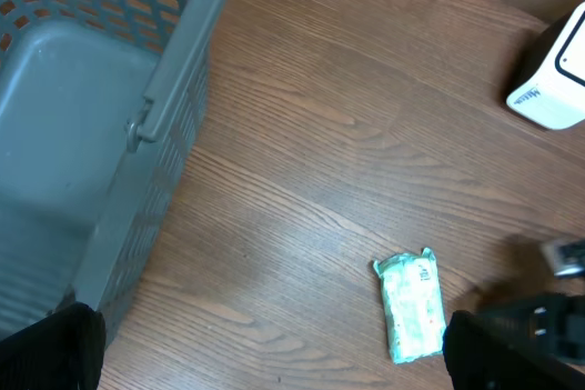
what depth is the basket at
=> About 17.3 inches.
Let me know the length of the small teal packet.
=> About 4.8 inches.
Looking at the picture, what's the actual width of the small teal packet?
=> About 2.7 inches.
In this picture, how far from the camera is the small teal packet?
=> About 16.9 inches.
